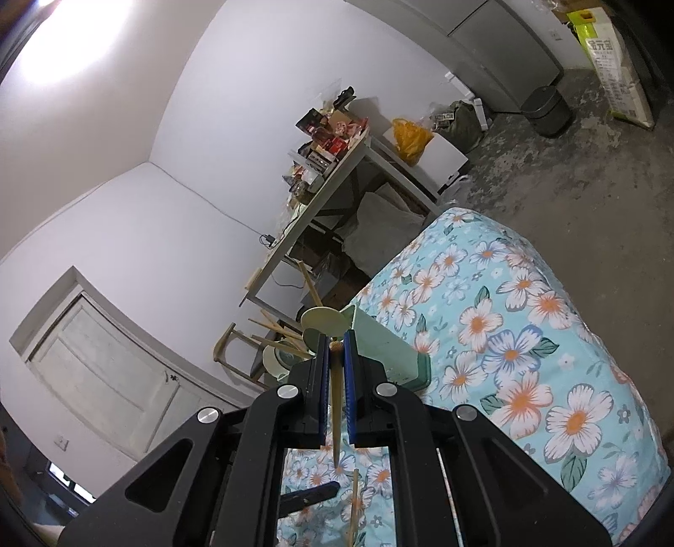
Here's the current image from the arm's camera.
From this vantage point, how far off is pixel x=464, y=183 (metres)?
Measured from the camera, pixel x=464, y=183 is 1.173 metres away.
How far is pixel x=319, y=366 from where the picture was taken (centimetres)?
Pixel x=319, y=366 has a depth from the camera of 9.7 centimetres.
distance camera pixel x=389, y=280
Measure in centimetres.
The z-distance from the camera to pixel x=389, y=280 is 52.3 centimetres.
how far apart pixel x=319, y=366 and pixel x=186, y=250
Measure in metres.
Measured in 3D, the distance from pixel x=319, y=366 to pixel x=186, y=250 is 2.366 metres.
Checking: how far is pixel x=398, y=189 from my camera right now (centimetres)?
In camera coordinates, pixel x=398, y=189 has a depth of 158.7 centimetres.
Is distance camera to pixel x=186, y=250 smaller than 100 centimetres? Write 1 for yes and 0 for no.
0
